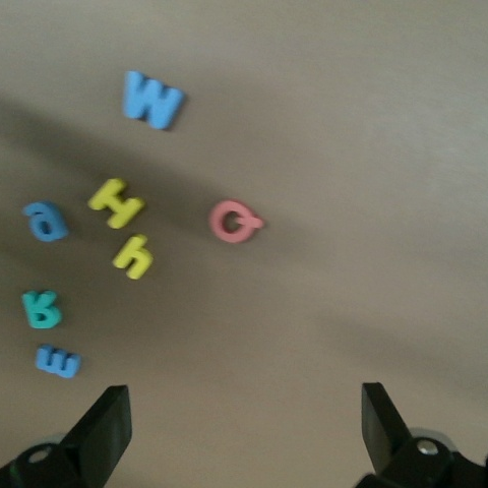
jaw tips to the small blue foam letter at (154, 102) forward along the gripper's axis: 13.3cm.
Wrist-cam up/down from the gripper axis toward the small blue foam letter at (154, 102): Up.
lateral move to align with the small blue foam letter at (154, 102): Left: 7.2cm.
